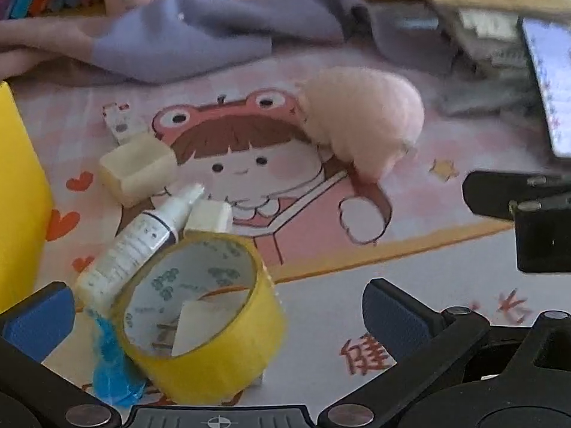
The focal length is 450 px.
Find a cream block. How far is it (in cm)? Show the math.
Pixel: (136, 167)
Edges: (108, 190), (170, 148)
Apparent span = √((170 − 108)² + (190 − 148)²) = 75 px
Real span ≈ 5.8 cm
Distance from the camera = focal length × real span ÷ apparent span = 450 × 5.8 ÷ 75 = 34.8 cm
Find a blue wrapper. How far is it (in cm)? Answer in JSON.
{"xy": [112, 362], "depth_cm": 21.2}
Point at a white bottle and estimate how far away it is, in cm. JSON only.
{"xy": [132, 242], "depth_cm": 27.6}
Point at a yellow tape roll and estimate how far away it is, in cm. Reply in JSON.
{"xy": [202, 310], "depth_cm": 25.3}
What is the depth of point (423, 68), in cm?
45.7
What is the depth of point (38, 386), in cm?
6.6
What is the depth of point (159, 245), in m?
0.28
